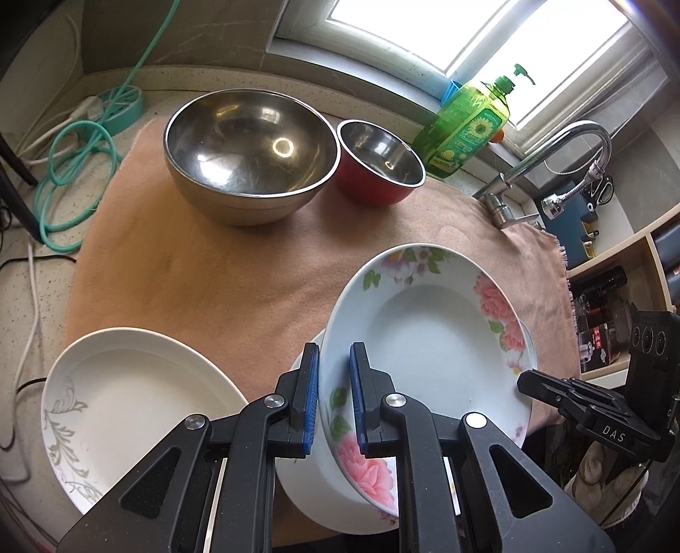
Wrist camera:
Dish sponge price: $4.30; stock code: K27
Operator: What's the spatial distance between the large steel bowl at (251, 149) and the spot at pixel (292, 72), in mm? Digits only.
Robot: 247
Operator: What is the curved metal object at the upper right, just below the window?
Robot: It is a kitchen faucet.
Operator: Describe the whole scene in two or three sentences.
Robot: A black gripper reaches over a kitchen counter covered with a peach cloth and has its jaws at a plate decorated with pink flowers. Other plates and two metal bowls sit on the cloth, with a green pump bottle and a curved faucet near a bright window. Cables and a coiled teal cord lie on the left, and a cluttered shelf is on the right.
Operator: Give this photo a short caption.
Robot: Gripper handling a plate on a kitchen counter
Operator: the depth at the spot at pixel (304, 174), in mm? Digits only.
Robot: 212
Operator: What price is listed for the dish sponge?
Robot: The dish sponge is listed at $4.30.
